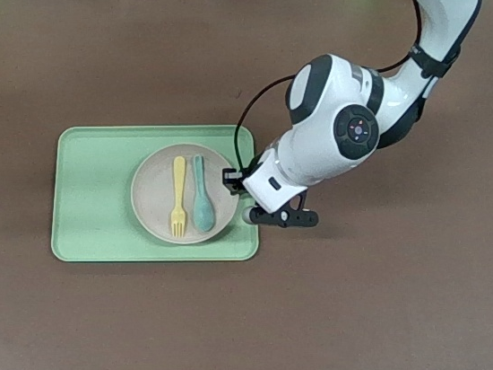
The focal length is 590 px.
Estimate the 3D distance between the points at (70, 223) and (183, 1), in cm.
53.9
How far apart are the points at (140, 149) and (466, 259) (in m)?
0.637
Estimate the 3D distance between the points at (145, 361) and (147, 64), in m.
0.589
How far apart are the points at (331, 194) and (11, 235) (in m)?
0.611
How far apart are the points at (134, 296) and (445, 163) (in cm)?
64.7
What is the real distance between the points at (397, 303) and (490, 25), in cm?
64.1
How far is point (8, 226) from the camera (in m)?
1.118
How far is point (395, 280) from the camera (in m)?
1.064
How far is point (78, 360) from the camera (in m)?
1.025
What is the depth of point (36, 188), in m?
1.142
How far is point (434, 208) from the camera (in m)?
1.112
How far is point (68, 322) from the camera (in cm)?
105.1
